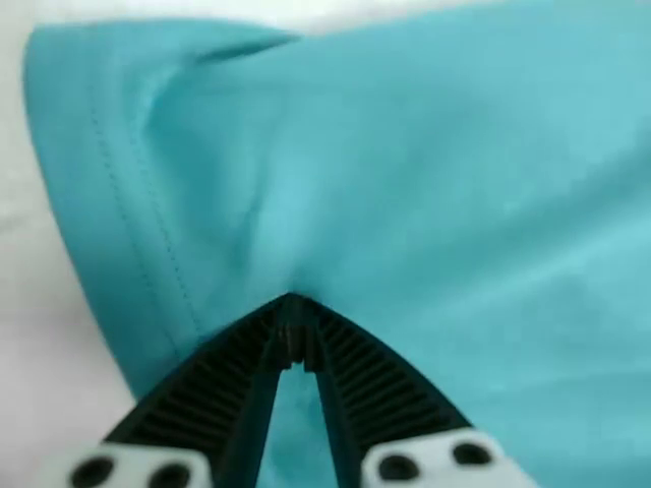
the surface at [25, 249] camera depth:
12.3 centimeters
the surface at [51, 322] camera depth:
13.0 centimeters
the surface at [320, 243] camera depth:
12.3 centimeters
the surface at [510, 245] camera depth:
12.5 centimeters
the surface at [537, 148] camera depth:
11.7 centimeters
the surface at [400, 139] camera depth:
11.5 centimeters
